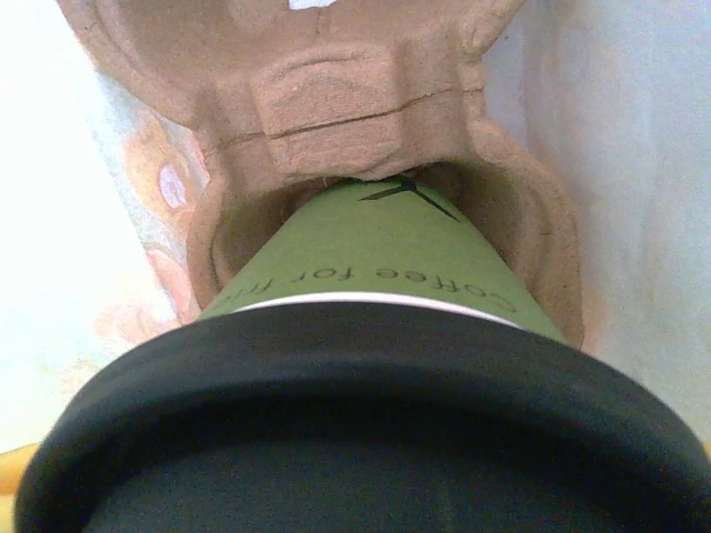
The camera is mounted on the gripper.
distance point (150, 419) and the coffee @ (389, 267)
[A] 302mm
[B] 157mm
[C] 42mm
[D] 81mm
C
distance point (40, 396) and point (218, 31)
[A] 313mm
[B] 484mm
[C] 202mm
C
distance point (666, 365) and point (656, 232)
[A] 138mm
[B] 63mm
B
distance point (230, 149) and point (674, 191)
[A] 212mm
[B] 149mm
B
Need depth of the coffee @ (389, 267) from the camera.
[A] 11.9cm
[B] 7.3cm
B
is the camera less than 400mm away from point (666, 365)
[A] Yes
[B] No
A
